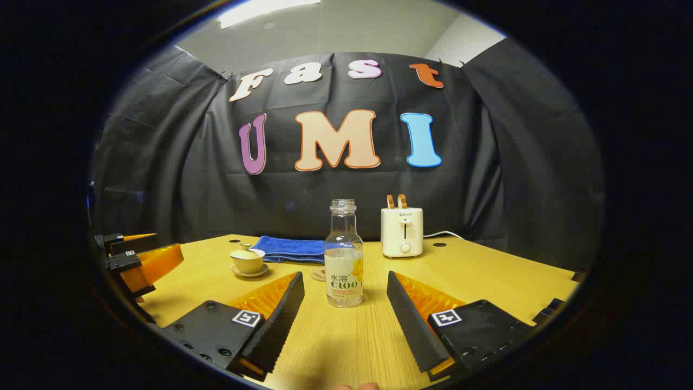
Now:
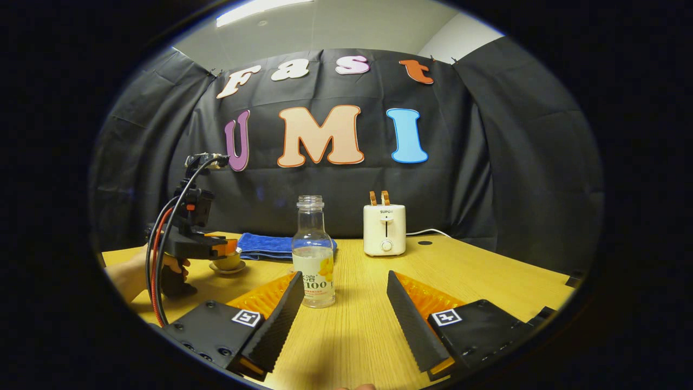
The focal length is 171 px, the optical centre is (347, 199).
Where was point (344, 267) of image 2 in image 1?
[365, 269]
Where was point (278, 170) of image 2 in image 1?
[295, 174]
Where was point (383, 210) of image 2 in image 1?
[402, 213]
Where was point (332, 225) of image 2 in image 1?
hidden
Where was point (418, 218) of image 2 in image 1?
[432, 220]
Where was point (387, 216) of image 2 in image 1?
[406, 219]
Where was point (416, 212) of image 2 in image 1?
[431, 215]
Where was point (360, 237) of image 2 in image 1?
[377, 239]
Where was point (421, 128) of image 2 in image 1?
[434, 132]
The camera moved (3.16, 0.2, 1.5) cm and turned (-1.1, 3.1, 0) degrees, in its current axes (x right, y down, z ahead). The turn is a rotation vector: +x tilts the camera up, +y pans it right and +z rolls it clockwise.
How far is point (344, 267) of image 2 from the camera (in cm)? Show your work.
Match in image 1: (365, 269)
Lens distortion: too large to triangulate
Depth ≈ 40.4 cm
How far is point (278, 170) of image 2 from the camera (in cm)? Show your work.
Match in image 1: (295, 174)
Lens distortion: small
With the camera's turn undone = (295, 174) rotated by (1.1, -3.1, 0) degrees = (285, 170)
Parallax in x = 285 - 278 = 7 px, too small to triangulate
Depth ≈ 68.1 cm
